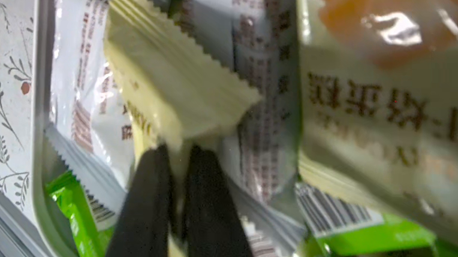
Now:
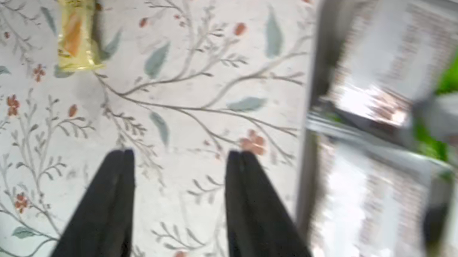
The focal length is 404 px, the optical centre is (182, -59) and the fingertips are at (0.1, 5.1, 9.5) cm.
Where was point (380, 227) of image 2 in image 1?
[88, 70]
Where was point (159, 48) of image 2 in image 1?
out of view
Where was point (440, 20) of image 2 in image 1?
out of view
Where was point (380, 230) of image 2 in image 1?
[88, 74]
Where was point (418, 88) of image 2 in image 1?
out of view
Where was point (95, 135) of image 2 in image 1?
out of view
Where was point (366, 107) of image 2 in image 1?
out of view
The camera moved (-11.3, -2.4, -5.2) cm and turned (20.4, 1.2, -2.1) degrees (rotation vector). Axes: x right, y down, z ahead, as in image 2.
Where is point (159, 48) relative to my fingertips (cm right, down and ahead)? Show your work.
In image 1: out of view, so can't triangulate
Depth ≈ 31.1 cm
Right of the camera ≈ -1.8 cm
Down from the camera ≈ 7.7 cm
From the fingertips = (right, down, depth) - fingertips = (-1.8, 7.7, 31.1) - (0.1, 5.1, 9.5) = (-1.9, 2.6, 21.6) cm
Between the fingers? no
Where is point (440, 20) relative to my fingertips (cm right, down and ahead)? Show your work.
In image 1: out of view, so can't triangulate
Depth ≈ 18.3 cm
Right of the camera ≈ 11.8 cm
Down from the camera ≈ 3.4 cm
From the fingertips = (right, down, depth) - fingertips = (11.8, 3.4, 18.3) - (0.1, 5.1, 9.5) = (11.7, -1.7, 8.8) cm
Between the fingers? no
